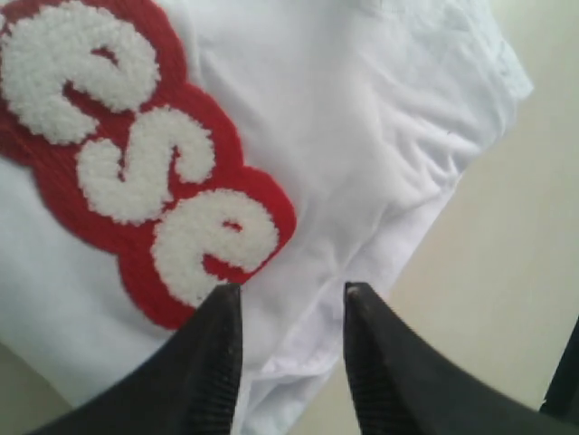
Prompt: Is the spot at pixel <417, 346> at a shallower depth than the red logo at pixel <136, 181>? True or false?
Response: True

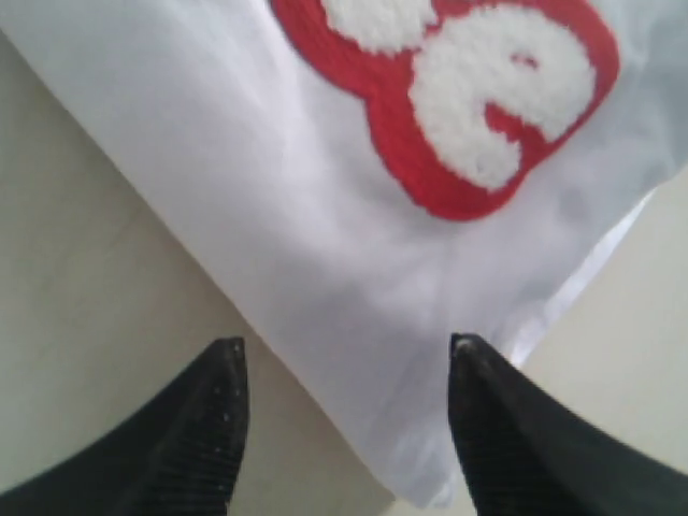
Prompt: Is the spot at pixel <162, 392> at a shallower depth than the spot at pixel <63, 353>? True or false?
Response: True

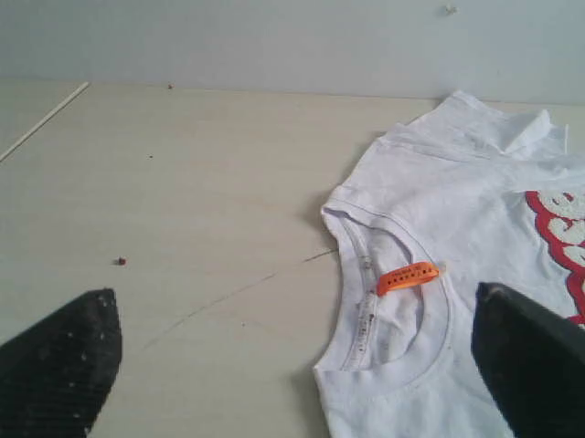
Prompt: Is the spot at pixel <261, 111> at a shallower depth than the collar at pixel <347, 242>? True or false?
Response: False

